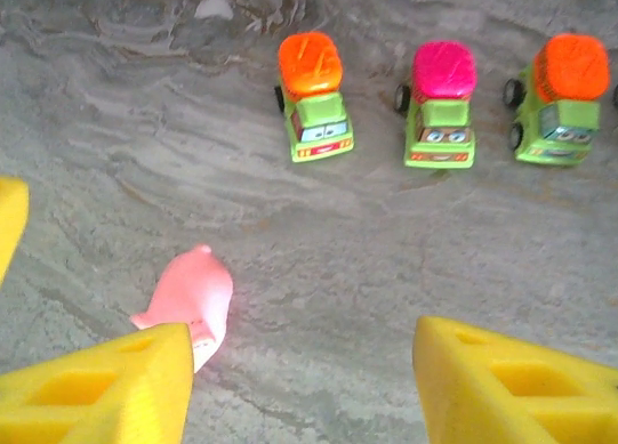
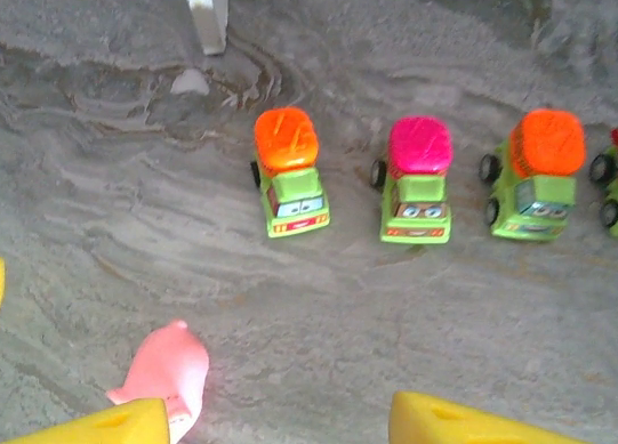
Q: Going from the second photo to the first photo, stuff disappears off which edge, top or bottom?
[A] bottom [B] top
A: B
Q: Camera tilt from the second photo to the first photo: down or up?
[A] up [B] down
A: B
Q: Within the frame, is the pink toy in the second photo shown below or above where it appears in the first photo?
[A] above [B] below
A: B
